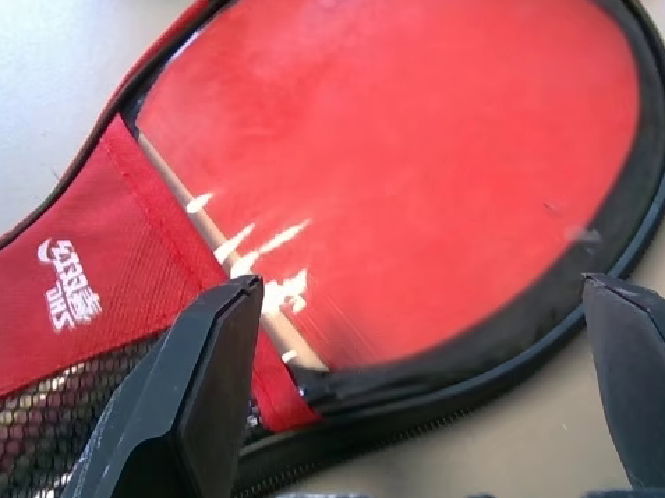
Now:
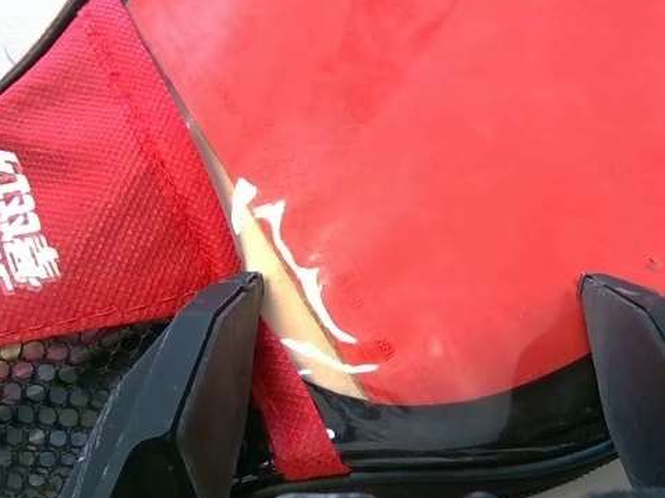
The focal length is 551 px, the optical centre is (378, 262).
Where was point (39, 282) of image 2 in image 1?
[89, 317]
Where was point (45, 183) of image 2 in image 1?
[88, 254]
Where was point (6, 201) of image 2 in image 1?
[65, 271]
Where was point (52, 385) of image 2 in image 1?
[104, 391]
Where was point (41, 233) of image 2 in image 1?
[88, 286]
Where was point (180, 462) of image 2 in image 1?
on the gripper
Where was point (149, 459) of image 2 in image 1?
on the gripper
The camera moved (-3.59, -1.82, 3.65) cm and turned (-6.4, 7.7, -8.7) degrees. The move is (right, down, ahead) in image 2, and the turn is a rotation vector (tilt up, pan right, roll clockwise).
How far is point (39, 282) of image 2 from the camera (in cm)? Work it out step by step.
Match in image 1: (89, 317)
Lens distortion: small
Without the rotation = (89, 317) rotated by (6.4, -7.7, 8.7) degrees = (-14, 203)
Parallax in y = 203 - 282 = -79 px
Pixels from centre = 203 - 262 = -59 px
Depth = (focal length · move down - pixels from centre · move ahead) / parallax = (551 · (-1.82) - (-59) · 3.65) / (-79) = (-1002.82 - (-215.35)) / (-79) = -787.47 / (-79) = 10.0 cm
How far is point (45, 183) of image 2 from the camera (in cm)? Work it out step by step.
Match in image 1: (88, 254)
Lens distortion: small
Without the rotation = (88, 254) rotated by (6.4, -7.7, 8.7) degrees = (-9, 134)
Parallax in x = -9 - 45 = -54 px
Pixels from centre = -9 - 378 = -387 px
Depth = (focal length · move right - pixels from centre · move ahead) / parallax = (551 · (-3.59) - (-387) · 3.65) / (-54) = (-1978.09 - (-1412.55)) / (-54) = -565.54 / (-54) = 10.5 cm
